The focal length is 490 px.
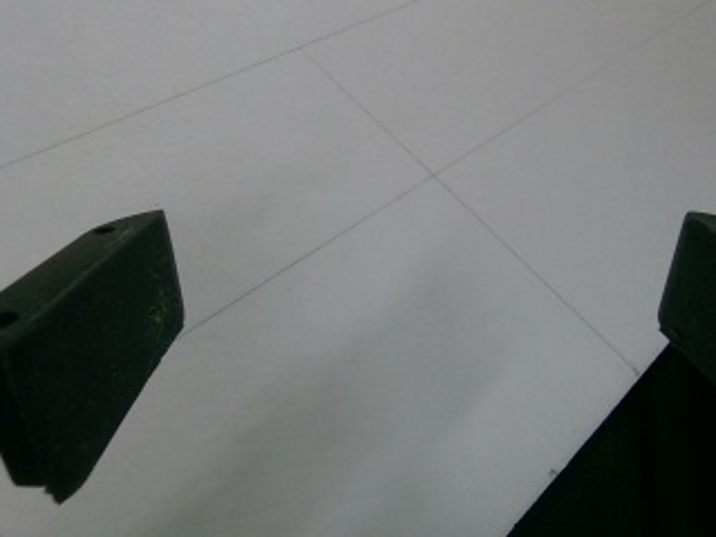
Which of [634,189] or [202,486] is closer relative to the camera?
[202,486]

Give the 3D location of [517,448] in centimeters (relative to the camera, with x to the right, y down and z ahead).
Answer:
(5.0, 5.6, 14.8)

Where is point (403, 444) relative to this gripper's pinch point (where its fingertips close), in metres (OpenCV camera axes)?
(0.002, 0.058, 0.038)

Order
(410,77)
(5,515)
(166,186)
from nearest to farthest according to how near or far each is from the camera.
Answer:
(5,515)
(166,186)
(410,77)

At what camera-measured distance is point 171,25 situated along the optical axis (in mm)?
227

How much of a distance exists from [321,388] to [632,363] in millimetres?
109

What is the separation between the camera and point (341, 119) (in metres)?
0.209

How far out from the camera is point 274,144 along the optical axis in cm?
19.8

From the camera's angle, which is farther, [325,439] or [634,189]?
[634,189]

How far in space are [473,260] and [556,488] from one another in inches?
3.19

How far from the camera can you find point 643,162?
21.5 centimetres

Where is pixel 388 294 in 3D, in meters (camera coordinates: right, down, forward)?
(0.011, 0.009, 0.170)

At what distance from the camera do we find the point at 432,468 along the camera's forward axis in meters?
0.143

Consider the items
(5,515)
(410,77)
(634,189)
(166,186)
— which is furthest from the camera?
(410,77)

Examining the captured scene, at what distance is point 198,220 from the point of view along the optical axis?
177 mm

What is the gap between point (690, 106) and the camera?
0.237m

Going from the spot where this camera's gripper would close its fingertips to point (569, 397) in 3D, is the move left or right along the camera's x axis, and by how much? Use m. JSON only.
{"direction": "right", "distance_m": 0.059}

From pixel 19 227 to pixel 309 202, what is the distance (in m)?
0.097

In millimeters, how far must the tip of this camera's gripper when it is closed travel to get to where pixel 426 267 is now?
71

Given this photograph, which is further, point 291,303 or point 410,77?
point 410,77

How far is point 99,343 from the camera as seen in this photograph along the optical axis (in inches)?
2.75

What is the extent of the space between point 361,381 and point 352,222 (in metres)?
0.061

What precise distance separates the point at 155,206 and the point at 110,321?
11.6 centimetres

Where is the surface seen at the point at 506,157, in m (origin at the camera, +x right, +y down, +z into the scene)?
(0.065, -0.048, 0.208)

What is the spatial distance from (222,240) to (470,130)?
0.117 m

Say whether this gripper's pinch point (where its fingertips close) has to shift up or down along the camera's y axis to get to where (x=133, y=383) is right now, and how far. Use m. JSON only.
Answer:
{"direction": "down", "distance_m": 0.023}

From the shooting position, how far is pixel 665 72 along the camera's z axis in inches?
9.79
